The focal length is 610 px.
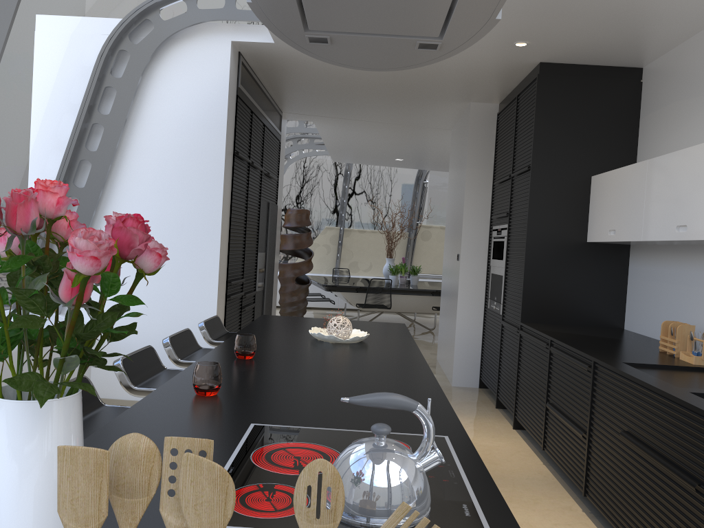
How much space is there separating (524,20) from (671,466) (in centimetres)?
283

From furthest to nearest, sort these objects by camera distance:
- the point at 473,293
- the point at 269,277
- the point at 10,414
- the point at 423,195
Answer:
the point at 423,195 → the point at 269,277 → the point at 473,293 → the point at 10,414

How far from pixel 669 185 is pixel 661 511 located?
189cm

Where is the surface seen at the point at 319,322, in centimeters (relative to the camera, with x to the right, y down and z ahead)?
(-22, 39, 405)

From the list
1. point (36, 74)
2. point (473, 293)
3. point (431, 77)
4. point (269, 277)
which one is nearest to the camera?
point (36, 74)

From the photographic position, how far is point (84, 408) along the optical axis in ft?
6.96

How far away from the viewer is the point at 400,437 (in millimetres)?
1695

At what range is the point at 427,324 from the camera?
11.4 metres

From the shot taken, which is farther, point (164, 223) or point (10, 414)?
point (164, 223)

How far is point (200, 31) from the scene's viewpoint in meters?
4.71

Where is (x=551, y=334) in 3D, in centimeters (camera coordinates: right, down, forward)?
(136, 48, 417)

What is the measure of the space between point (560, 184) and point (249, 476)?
405cm

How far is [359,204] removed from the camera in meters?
12.9

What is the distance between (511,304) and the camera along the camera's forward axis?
5.19 meters

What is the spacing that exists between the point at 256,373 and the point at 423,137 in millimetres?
6421

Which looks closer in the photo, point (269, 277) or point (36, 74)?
point (36, 74)

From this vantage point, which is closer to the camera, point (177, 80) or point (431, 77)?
point (177, 80)

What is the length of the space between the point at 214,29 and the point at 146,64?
1.91 feet

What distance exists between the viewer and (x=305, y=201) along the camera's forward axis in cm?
1263

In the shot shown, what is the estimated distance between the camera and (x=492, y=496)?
1326 mm

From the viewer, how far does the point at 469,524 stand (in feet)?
3.86

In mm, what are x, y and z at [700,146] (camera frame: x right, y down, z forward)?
(1852, -622, 3237)

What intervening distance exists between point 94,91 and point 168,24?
0.76 metres
